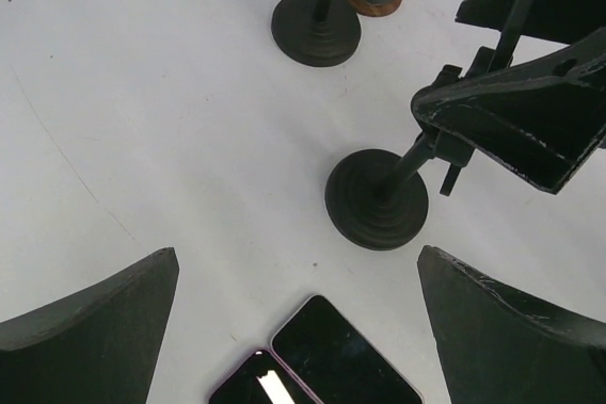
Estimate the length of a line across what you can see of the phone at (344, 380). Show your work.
True size: about 6.8 cm
Endpoints: (322, 402), (376, 350)
Size in pixels = sqrt((376 - 322)^2 + (402 - 350)^2) = 75 px
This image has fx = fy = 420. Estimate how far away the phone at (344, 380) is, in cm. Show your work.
Depth = focal length * true size / size in pixels = 420 * 6.8 / 75 = 38.1 cm
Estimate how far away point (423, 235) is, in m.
0.450
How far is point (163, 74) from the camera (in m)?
0.467
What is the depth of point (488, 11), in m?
0.253
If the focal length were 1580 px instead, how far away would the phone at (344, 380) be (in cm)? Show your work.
Depth = focal length * true size / size in pixels = 1580 * 6.8 / 75 = 143.3 cm
